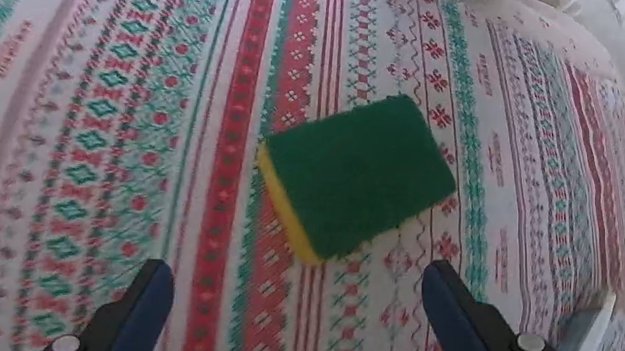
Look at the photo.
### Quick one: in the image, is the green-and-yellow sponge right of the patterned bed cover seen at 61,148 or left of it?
Right.

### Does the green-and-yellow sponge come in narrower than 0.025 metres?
No.

